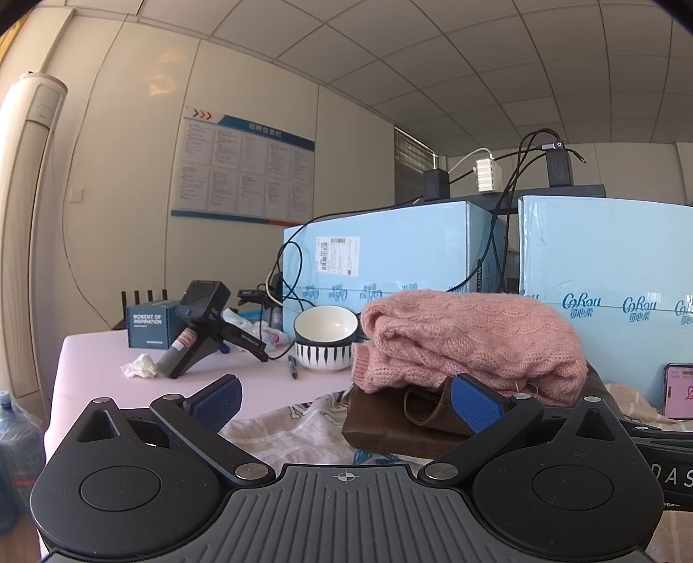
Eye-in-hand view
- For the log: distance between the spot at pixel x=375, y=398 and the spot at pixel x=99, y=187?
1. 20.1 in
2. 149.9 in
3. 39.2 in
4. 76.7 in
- 4
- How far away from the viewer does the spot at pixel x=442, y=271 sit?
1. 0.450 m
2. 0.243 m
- 1
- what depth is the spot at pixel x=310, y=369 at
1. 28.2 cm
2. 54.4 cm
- 2
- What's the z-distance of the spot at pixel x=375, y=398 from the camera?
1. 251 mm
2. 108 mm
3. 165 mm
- 1
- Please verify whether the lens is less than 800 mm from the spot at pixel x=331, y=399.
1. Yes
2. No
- 1
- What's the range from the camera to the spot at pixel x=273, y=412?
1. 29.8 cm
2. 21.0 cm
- 1
